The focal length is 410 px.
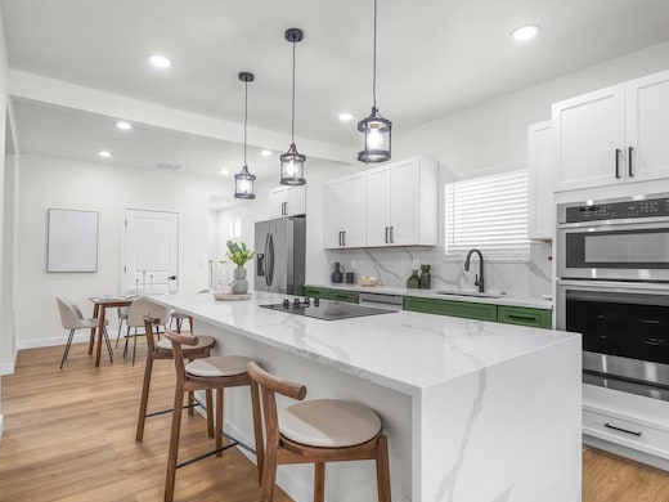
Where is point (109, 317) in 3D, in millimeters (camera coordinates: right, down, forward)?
(-3475, 1025, 6231)

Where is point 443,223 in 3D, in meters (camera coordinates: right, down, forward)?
(1.15, -0.29, 4.30)

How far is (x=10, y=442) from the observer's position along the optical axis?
2731mm

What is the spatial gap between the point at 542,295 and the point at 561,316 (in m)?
0.74

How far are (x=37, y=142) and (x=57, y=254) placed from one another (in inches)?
63.3

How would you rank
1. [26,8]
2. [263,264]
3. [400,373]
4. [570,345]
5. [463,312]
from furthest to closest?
[263,264]
[463,312]
[26,8]
[570,345]
[400,373]

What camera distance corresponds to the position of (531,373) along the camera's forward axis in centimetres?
145

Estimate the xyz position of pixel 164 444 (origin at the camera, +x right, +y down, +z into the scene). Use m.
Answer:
(-1.13, 1.28, 2.68)

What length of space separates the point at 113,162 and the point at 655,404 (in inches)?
268

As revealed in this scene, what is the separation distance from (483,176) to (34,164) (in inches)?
232

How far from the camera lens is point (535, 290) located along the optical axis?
3558mm

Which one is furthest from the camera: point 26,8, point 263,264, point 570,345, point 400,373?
point 263,264

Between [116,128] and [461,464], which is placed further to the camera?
[116,128]

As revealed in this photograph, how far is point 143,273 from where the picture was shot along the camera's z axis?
653cm

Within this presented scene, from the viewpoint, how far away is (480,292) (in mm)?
3834

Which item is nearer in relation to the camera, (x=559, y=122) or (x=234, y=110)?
(x=559, y=122)

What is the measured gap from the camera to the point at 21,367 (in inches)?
179

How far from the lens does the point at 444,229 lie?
4.29 meters

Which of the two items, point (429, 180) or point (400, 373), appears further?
point (429, 180)

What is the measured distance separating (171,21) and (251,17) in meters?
0.51

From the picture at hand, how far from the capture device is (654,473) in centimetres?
235

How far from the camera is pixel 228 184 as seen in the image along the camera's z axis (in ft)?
24.4

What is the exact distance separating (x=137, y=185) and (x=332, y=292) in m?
3.88
